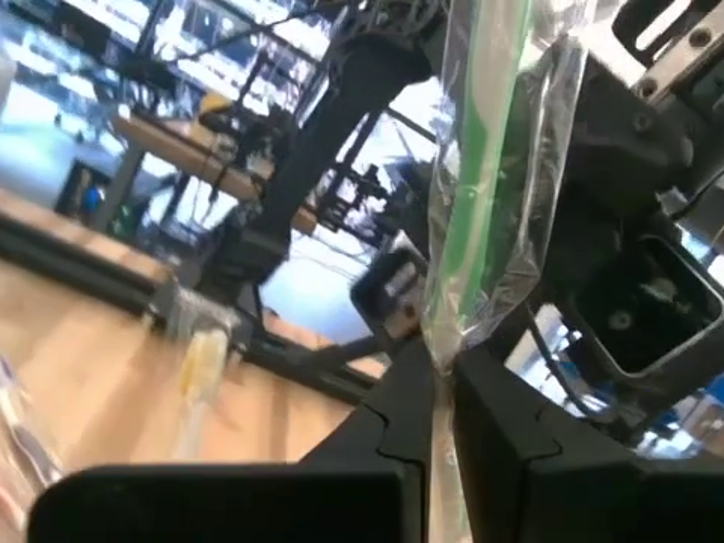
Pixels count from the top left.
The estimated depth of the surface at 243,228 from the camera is 0.551 m.
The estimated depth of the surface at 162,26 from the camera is 3.575 m.
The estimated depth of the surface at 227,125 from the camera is 1.873 m.
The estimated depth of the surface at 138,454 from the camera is 0.397 m.
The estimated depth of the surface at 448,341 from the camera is 0.097 m.
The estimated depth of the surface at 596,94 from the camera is 0.154 m.
